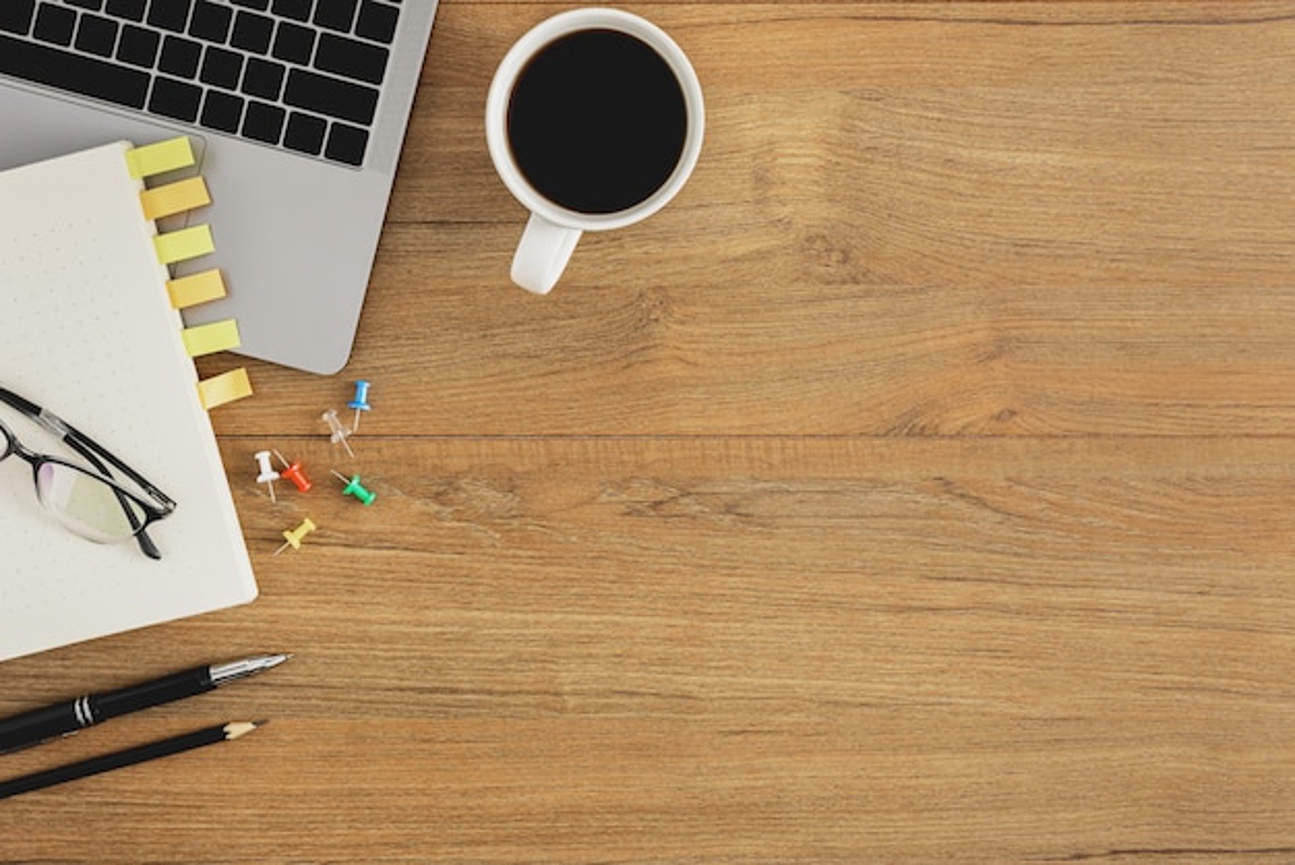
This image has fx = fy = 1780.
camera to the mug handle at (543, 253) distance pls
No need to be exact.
72 centimeters
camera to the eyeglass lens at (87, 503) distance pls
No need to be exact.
76 centimeters
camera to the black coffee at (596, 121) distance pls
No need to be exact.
73 centimeters
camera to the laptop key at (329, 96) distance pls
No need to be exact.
75 centimeters
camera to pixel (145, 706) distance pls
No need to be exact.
78 centimeters
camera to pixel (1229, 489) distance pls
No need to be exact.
80 centimeters
